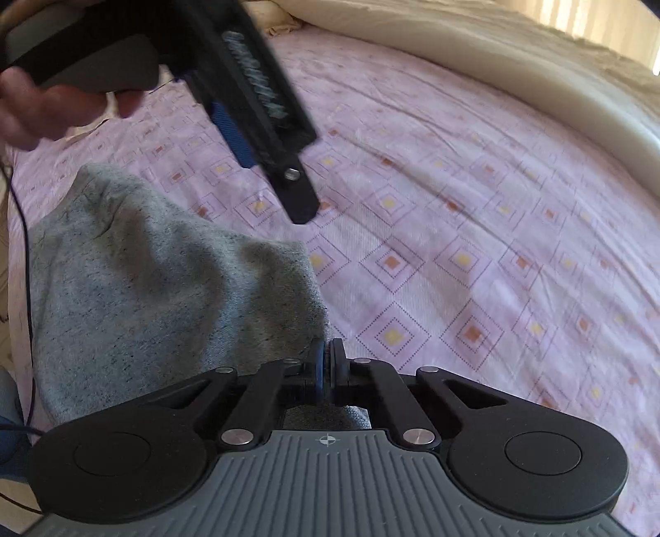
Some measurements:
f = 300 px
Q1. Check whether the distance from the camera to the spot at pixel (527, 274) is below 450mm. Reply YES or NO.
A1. YES

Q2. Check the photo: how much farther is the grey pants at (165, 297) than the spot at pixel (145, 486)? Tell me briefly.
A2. Roughly 168mm.

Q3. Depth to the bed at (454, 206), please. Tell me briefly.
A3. The depth is 288mm.

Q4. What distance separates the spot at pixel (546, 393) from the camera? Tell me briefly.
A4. It's about 189mm away.

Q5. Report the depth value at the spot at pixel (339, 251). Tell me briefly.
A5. Depth: 268mm.

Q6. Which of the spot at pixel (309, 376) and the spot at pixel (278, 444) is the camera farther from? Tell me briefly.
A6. The spot at pixel (309, 376).

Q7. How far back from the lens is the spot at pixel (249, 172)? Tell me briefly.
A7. I'd estimate 332mm.

